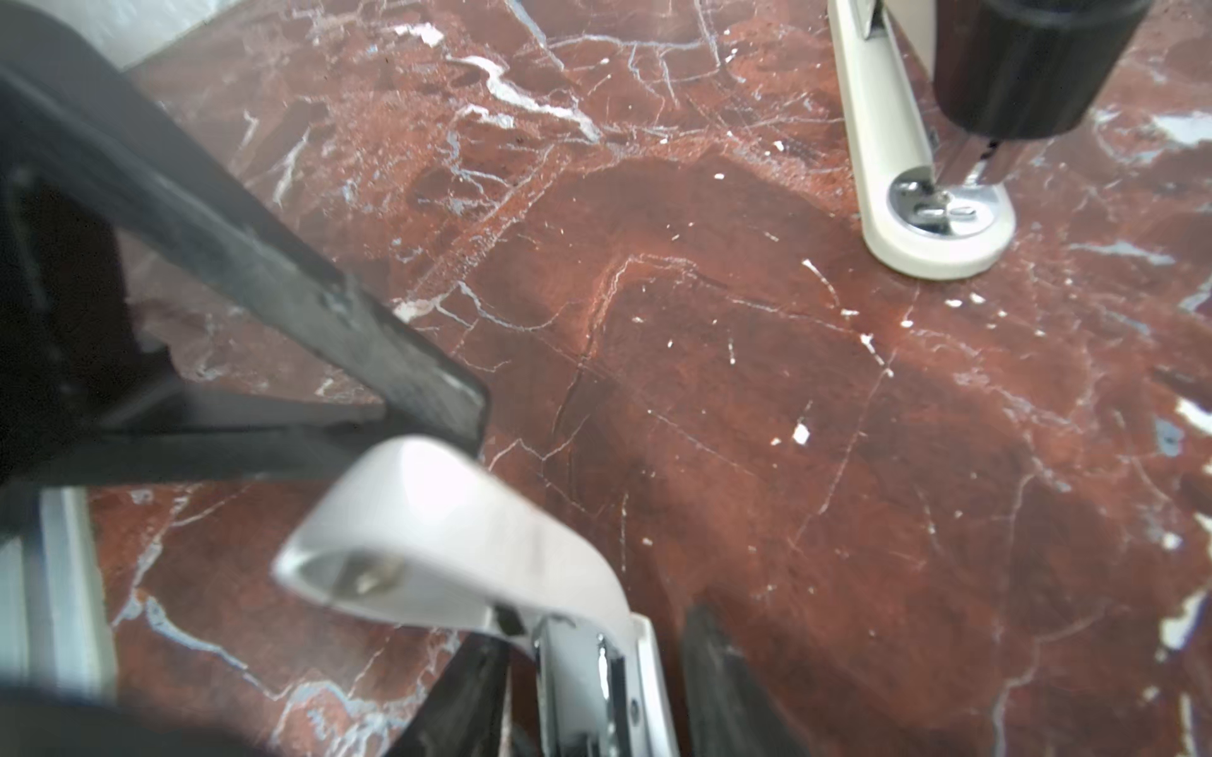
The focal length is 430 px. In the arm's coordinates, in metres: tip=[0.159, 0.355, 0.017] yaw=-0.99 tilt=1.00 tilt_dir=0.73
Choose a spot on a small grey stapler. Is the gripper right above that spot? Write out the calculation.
Small grey stapler: at (452, 524)
Spot straight below the gripper: (585, 625)
Gap right in the image ≈ -0.003 m
Gap up in the image ≈ 0.008 m
Image right, in the arm's axes = (cos(yaw), sin(yaw)) = (cos(-0.99), sin(-0.99)) = (0.549, -0.836)
Image up, in the arm's axes = (-sin(yaw), cos(yaw)) = (0.836, 0.549)
Move = gap right × image right + gap up × image up = -0.003 × (0.549, -0.836) + 0.008 × (0.836, 0.549) = (0.005, 0.007) m
Target = tip + move = (0.159, 0.355) + (0.005, 0.007) = (0.164, 0.362) m
Distance to move = √(0.005² + 0.007²) = 0.009 m
Lined up (within 0.02 m)? 0.009 < 0.02, so yes
